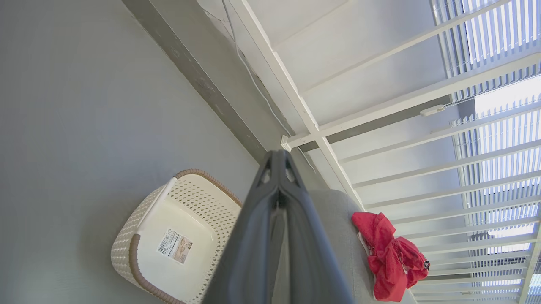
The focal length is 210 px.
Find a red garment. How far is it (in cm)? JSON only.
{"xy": [395, 258], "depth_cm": 51.1}
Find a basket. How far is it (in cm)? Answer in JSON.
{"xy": [173, 235], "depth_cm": 49.1}
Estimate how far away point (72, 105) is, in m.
0.40
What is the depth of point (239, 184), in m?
0.75
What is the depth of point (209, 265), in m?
0.54
